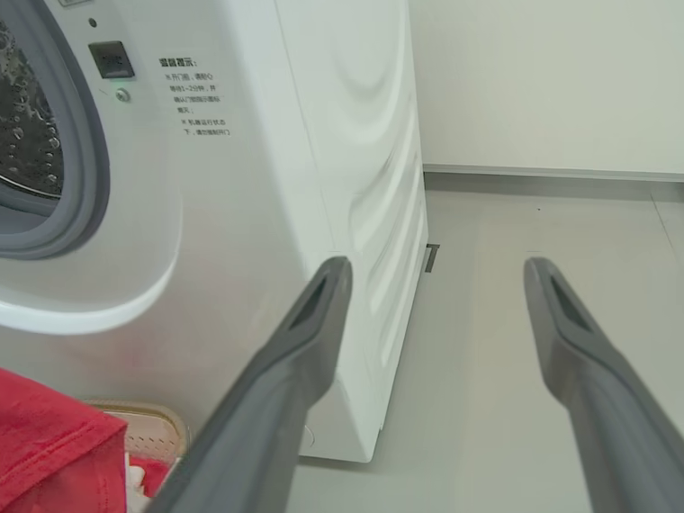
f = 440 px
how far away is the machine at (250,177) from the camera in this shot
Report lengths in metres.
0.288 metres
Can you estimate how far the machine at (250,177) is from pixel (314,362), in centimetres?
22.1 centimetres
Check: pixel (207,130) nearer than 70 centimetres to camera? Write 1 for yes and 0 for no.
1
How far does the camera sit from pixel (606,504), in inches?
2.2 inches
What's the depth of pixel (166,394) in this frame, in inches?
19.6 inches
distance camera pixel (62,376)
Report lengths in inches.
20.8 inches
